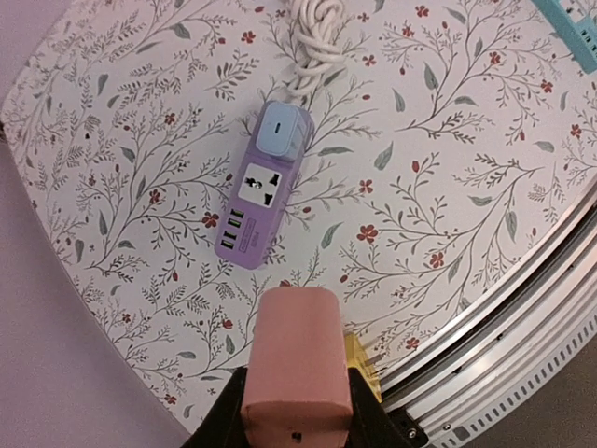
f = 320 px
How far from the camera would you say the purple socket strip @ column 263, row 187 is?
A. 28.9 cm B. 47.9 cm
A. 28.9 cm
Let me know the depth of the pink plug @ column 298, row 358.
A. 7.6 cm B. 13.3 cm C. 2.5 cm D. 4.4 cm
A. 7.6 cm
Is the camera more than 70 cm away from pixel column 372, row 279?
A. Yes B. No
B. No
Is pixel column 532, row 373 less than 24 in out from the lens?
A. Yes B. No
A. Yes
